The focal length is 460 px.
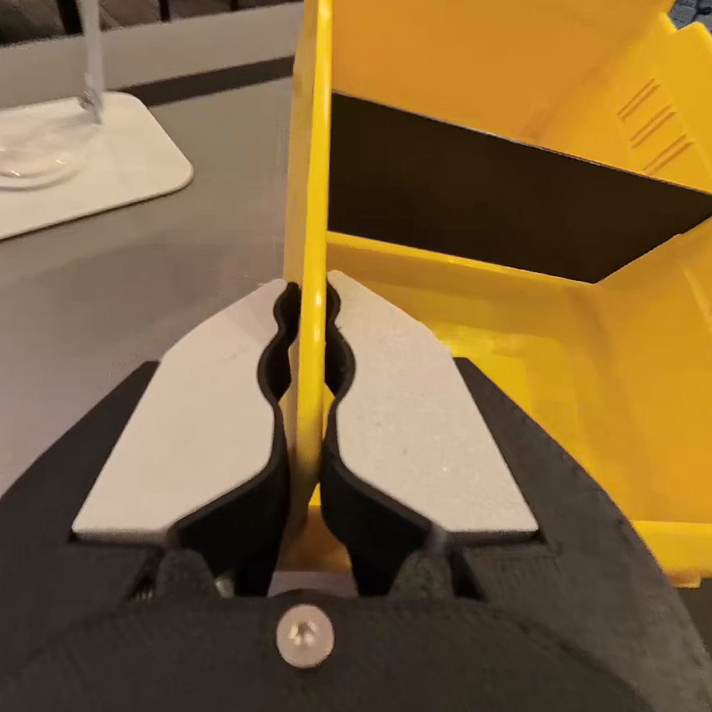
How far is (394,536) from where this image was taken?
0.070m

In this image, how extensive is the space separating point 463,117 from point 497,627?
316mm

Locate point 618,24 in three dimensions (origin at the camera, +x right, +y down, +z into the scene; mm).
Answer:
(149, -192, 267)

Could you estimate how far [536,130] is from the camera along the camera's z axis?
0.318 m

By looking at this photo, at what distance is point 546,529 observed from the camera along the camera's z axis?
2.71 inches

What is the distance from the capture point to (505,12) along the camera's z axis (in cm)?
25.5

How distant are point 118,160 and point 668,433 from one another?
417 mm

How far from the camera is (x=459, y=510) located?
0.228 feet

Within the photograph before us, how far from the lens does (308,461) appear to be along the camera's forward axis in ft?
0.341

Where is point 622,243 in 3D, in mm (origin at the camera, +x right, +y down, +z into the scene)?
(132, -59, 245)

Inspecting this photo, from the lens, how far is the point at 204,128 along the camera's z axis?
1.347 ft

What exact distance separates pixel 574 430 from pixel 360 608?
0.205 metres

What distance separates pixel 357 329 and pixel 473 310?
0.490 ft

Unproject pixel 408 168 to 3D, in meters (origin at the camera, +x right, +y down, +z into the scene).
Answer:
(0.021, -0.080, 0.192)

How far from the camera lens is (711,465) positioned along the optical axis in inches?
8.68

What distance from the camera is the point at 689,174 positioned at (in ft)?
0.796
